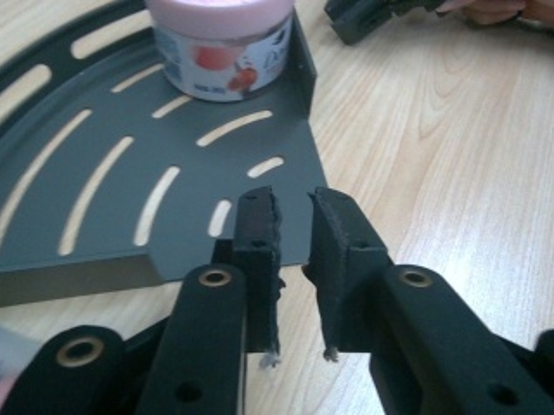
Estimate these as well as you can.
The estimated depth of the point at column 116, row 30 from the camera is 11.3 inches.
The real-world distance between the point at column 530, row 223 and the point at column 130, row 280 is approximately 9.0 inches.
Seen from the camera, of the point at column 483, row 56 and the point at column 130, row 280 the further one is the point at column 483, row 56.
Of the point at column 405, row 386 and the point at column 160, row 170, the camera is farther from the point at column 160, row 170.
For the point at column 508, row 35 versus the point at column 530, row 223, the deeper object is the point at column 508, row 35.
